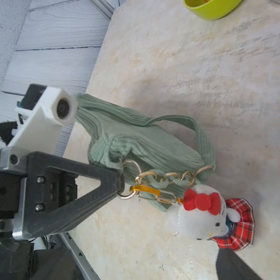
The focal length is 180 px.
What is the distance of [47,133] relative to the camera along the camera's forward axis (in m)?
0.18

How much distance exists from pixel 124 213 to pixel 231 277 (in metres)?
0.28

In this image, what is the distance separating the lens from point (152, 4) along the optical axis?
0.48 meters

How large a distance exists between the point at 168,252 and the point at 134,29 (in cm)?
50.9

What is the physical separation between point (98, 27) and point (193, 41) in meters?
0.47

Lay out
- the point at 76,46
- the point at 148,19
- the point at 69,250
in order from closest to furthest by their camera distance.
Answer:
the point at 69,250
the point at 148,19
the point at 76,46

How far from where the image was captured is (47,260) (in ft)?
1.23

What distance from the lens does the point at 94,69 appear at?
2.137 ft

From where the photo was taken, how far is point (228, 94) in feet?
0.83

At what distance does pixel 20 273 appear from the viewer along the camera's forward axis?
32.2 centimetres

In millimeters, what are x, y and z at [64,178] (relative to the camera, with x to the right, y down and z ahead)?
(-70, 33, 169)

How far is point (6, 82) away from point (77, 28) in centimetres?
28.1

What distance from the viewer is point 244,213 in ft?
0.58

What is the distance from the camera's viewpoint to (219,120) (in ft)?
0.82

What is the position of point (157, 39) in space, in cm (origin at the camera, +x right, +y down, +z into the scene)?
(4.0, -21.0, 41.5)

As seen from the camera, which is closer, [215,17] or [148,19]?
[215,17]

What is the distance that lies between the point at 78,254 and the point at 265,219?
369 millimetres

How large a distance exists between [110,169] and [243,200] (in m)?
0.14

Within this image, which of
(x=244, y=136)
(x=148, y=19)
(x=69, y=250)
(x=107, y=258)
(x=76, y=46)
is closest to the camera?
(x=69, y=250)

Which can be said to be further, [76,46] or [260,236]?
[76,46]

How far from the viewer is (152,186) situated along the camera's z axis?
6.12 inches

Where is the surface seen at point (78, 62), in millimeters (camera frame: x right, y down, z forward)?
(-217, -252, 656)

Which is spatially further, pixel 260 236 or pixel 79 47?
pixel 79 47
